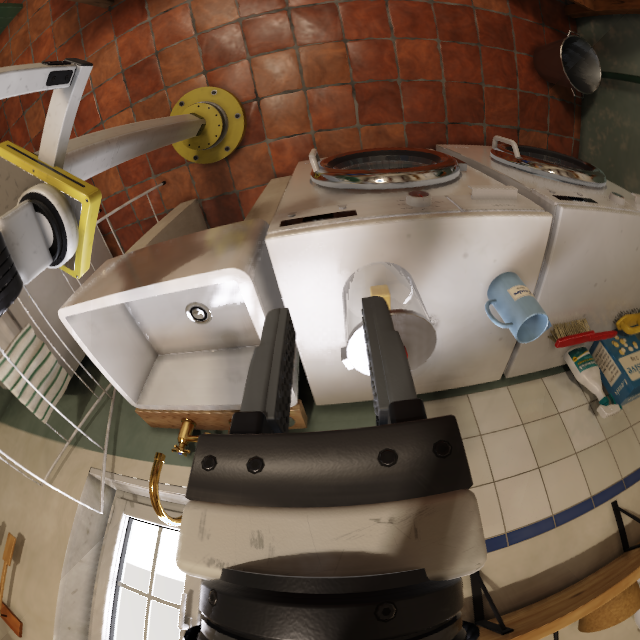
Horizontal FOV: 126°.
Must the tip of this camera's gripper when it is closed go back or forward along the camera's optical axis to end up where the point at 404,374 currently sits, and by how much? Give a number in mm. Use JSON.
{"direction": "back", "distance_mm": 42}

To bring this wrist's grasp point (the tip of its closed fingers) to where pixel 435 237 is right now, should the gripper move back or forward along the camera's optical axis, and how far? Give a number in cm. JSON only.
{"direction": "forward", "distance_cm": 37.2}

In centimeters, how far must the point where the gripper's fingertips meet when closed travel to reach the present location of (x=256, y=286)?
43.1

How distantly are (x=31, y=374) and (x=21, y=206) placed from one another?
90.6 cm

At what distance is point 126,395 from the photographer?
793 millimetres

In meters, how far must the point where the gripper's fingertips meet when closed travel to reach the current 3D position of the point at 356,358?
0.359

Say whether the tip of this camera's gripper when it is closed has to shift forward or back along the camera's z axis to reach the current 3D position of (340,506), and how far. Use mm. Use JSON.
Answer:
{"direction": "back", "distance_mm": 77}

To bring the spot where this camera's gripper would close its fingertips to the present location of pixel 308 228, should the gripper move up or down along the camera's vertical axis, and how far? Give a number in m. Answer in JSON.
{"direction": "up", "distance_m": 0.164}

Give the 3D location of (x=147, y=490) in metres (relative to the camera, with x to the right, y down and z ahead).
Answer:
(-0.578, 0.571, 0.741)

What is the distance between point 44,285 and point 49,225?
107.4cm

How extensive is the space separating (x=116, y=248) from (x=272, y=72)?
1285mm

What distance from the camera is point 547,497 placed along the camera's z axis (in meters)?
0.508

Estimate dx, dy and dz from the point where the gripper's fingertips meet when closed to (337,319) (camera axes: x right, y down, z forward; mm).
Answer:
(35, 1, 506)

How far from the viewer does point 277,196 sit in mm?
943

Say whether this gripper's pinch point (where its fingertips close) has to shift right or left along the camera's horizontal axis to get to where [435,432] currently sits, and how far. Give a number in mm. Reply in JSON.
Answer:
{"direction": "right", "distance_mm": 24}

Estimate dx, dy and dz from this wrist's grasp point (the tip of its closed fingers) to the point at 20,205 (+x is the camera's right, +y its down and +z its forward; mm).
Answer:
(-409, -154, 91)

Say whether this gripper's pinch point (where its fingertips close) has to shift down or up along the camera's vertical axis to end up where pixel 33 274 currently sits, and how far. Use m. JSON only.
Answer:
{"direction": "up", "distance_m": 0.063}

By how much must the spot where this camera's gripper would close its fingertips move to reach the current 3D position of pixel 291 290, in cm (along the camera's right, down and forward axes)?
(-6.1, -5.8, 45.6)

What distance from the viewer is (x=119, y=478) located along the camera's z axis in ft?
2.454

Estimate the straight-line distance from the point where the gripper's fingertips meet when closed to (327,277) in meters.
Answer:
0.443
